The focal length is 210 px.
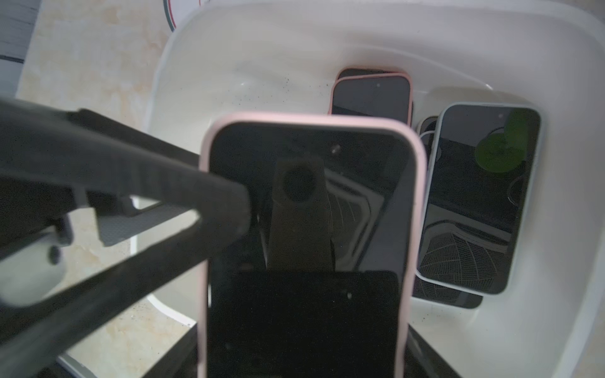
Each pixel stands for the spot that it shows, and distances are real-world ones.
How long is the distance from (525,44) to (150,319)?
1.551 feet

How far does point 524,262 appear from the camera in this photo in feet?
0.56

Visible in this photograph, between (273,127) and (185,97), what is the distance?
18.8 centimetres

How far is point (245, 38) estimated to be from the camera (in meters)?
0.22

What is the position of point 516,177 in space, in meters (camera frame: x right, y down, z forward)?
(0.175, -0.015, 0.170)

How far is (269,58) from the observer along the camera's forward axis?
0.794ft

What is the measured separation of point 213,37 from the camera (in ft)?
0.67

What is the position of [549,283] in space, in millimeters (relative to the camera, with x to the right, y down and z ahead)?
(187, 59, 157)

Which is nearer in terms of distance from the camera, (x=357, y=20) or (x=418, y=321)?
(x=357, y=20)

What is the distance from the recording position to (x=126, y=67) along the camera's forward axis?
1.023ft

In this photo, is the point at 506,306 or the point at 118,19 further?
the point at 118,19

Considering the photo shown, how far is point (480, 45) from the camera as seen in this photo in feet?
0.54

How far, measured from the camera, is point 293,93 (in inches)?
9.84

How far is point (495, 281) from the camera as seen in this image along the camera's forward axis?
0.17m

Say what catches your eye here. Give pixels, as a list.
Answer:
- pink-cased phone [304, 229]

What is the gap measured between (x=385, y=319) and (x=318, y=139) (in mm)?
57

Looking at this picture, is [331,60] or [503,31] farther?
[331,60]

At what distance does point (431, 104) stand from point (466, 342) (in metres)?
0.21
